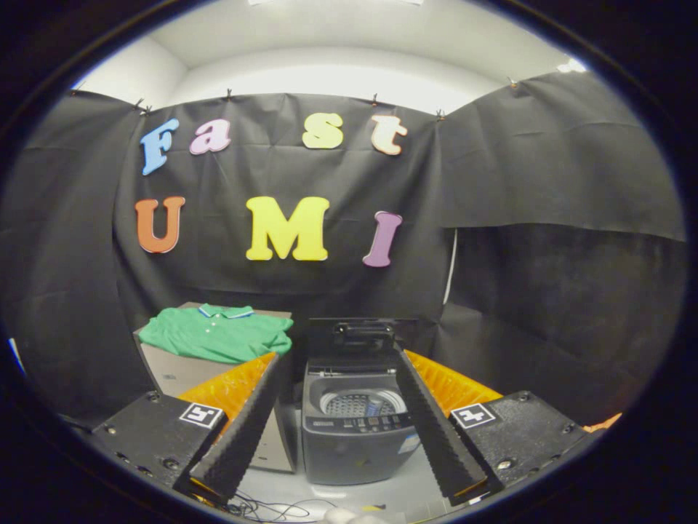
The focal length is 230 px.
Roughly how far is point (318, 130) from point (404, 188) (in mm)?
531

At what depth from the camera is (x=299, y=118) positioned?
0.932 metres

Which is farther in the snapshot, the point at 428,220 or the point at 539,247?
the point at 428,220

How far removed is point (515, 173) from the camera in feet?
1.989

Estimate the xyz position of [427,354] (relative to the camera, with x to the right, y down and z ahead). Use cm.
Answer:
(42.0, 55.6, 110.1)

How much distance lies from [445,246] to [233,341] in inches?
39.80

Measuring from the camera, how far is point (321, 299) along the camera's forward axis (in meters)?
1.058

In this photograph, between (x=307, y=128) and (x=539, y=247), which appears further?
(x=307, y=128)

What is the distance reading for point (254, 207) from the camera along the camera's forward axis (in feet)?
3.097

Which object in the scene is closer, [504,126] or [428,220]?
[504,126]

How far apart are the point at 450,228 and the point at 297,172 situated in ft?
2.593

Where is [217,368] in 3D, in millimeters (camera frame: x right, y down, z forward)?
(-276, 257, 385)

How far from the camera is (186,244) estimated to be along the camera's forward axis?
35.69 inches

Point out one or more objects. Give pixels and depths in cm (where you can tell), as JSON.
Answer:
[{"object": "green shirt", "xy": [216, 334], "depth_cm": 44.1}, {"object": "box", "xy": [177, 371], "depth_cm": 37.8}, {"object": "small washer", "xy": [353, 418]}]

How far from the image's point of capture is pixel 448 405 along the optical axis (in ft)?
0.256

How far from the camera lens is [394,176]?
1.051 metres

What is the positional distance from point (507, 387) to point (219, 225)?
57.25 inches

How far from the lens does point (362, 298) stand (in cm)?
108.9
